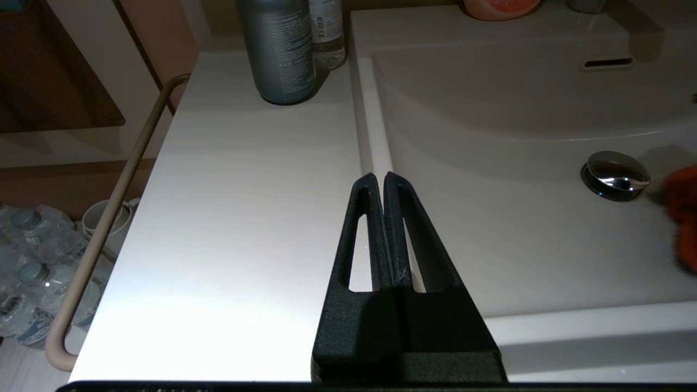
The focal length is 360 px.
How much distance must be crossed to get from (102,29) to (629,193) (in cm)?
70.6

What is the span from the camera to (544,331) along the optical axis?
18.8cm

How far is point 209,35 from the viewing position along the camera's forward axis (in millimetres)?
504

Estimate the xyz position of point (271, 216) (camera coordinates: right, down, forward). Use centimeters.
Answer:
(-7.1, 1.5, 32.4)

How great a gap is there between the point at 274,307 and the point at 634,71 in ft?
1.581

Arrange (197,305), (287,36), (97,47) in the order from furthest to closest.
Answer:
(97,47) → (287,36) → (197,305)

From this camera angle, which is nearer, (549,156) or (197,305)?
(197,305)

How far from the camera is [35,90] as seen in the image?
0.575m

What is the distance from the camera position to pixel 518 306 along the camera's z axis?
28.0 centimetres

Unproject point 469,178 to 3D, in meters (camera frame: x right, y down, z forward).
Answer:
(0.127, -0.023, 0.373)

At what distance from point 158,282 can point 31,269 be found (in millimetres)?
661

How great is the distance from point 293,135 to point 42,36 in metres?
0.424

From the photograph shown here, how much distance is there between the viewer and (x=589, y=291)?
28.5 centimetres

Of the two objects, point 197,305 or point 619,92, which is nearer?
point 197,305

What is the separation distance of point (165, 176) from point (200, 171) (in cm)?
3.6

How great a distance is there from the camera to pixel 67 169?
2.592ft

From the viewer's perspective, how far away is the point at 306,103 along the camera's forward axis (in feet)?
1.413

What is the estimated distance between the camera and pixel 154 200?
0.345 meters

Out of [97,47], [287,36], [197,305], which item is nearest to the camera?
[197,305]

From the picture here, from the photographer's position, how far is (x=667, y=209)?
0.332 metres

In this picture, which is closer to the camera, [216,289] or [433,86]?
[216,289]

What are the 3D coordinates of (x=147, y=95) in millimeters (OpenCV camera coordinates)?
(-356, -186, 619)

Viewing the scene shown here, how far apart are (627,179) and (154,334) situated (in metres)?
0.442
